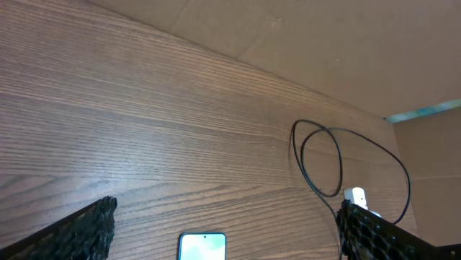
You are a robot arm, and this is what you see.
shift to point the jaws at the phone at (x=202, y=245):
left by 2 inches; down by 9 inches
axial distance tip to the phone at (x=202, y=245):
6 inches
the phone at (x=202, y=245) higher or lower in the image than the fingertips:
lower
